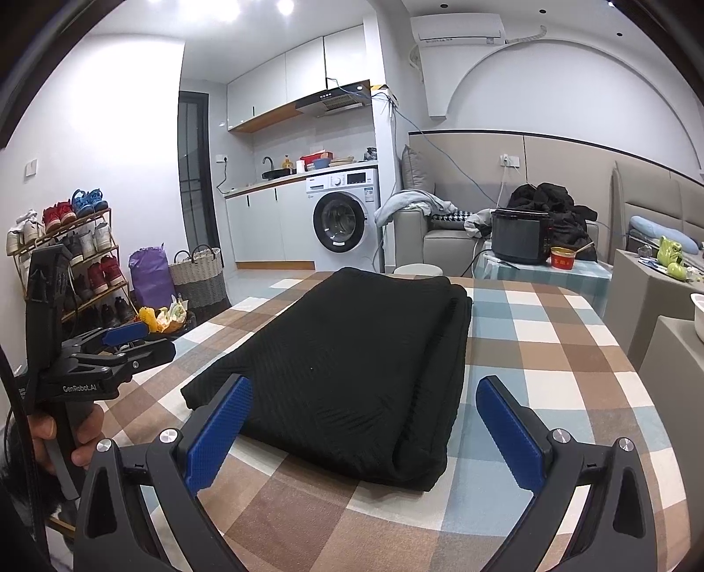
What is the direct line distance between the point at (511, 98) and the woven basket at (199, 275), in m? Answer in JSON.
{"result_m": 3.36}
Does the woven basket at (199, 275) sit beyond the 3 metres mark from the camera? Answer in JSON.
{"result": false}
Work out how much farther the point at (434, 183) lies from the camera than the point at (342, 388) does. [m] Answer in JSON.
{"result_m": 2.06}
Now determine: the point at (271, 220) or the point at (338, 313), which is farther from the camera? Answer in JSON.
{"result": "point at (271, 220)"}
